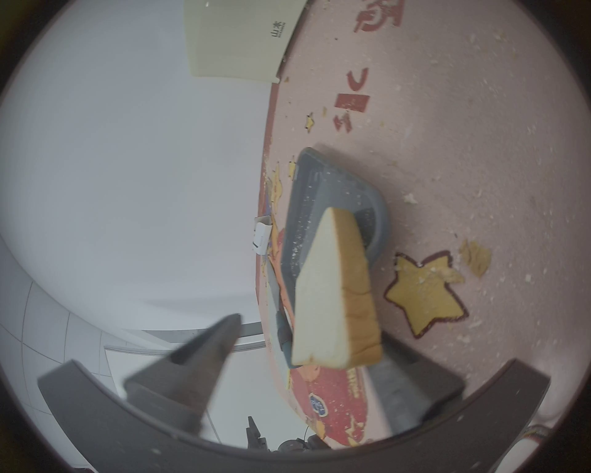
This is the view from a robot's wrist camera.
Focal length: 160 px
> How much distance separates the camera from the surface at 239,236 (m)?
~0.598 metres
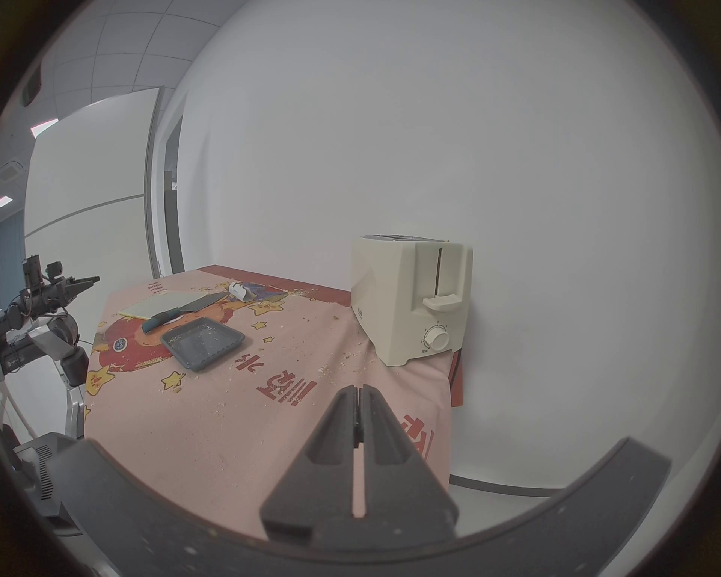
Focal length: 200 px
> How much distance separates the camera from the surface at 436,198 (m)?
~0.369 metres
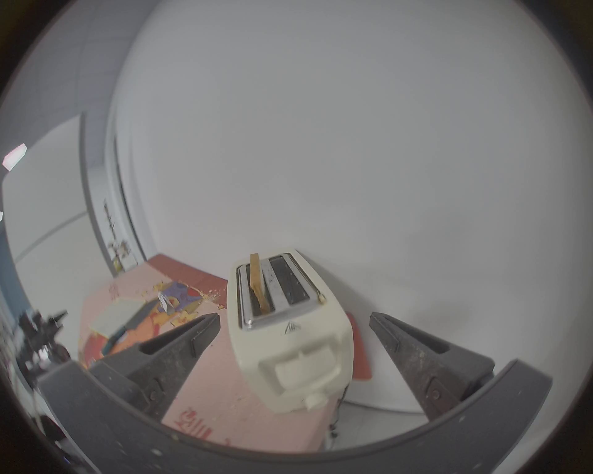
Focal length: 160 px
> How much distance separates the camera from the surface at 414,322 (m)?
~0.243 metres
